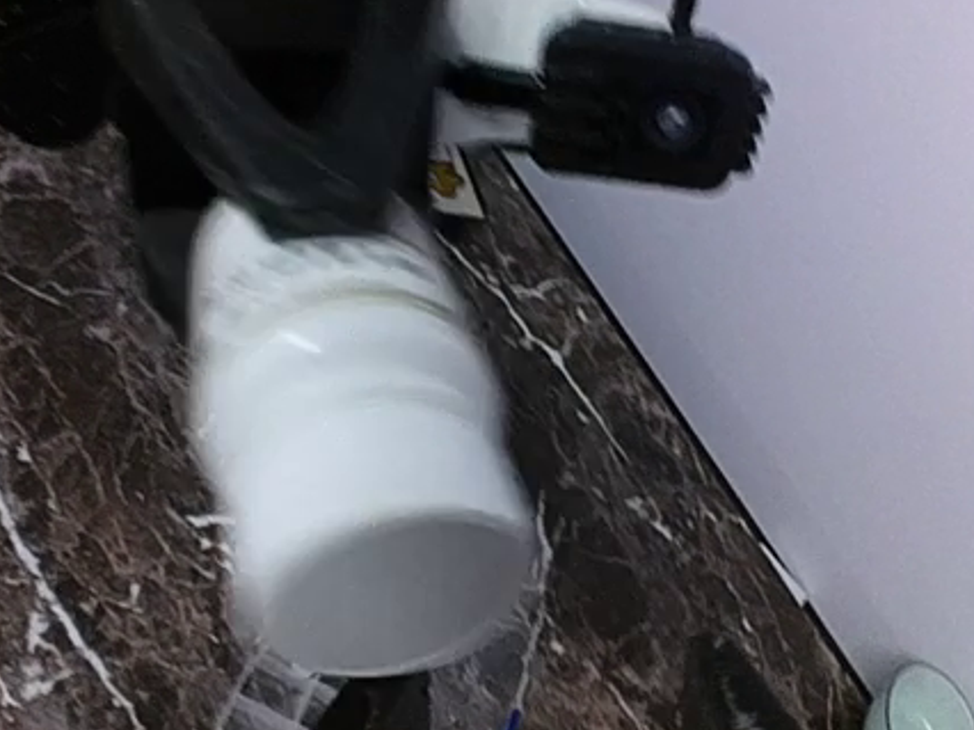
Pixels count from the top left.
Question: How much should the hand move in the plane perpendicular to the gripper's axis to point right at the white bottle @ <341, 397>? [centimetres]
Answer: 2.0 to the left, 4.7 up

